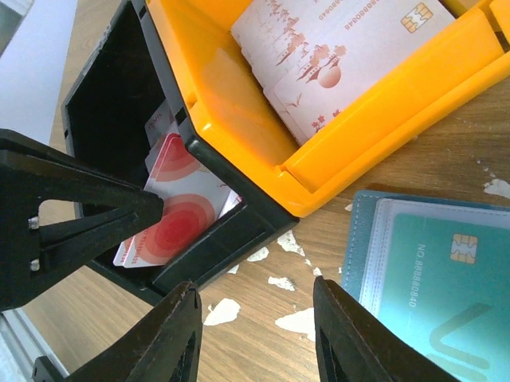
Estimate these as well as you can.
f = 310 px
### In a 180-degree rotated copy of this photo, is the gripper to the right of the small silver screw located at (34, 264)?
No

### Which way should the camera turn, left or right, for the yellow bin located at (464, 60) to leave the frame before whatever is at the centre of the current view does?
Left

